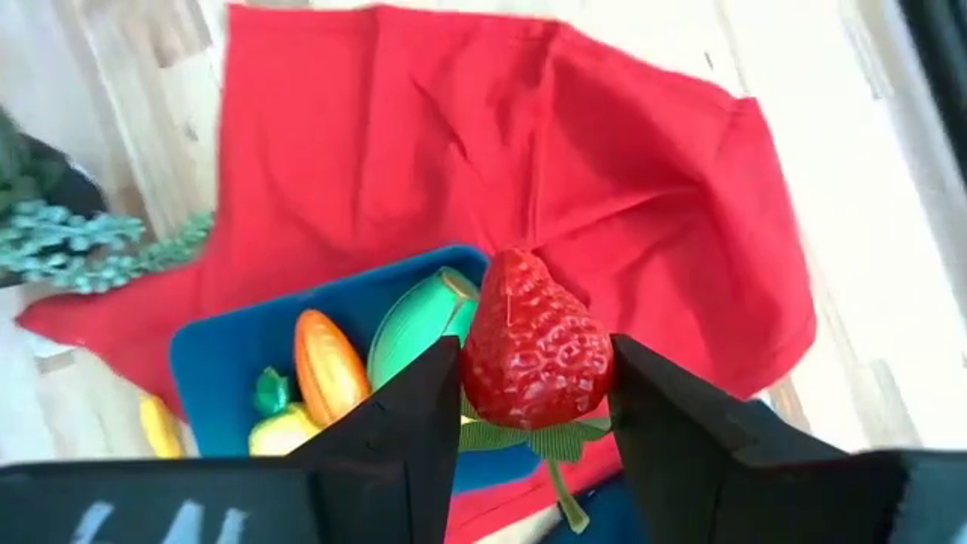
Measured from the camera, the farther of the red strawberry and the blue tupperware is the blue tupperware.
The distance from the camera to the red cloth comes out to 30.9cm.
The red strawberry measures 2.9cm across.
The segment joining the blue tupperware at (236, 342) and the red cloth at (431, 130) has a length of 18.4cm.
